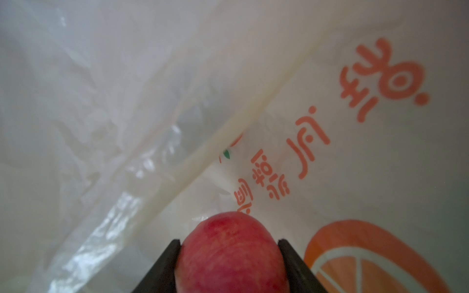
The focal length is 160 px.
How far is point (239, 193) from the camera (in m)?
0.16
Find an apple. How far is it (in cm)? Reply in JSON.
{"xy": [230, 259], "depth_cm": 7.0}
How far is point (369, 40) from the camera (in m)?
0.07
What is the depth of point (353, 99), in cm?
8.3
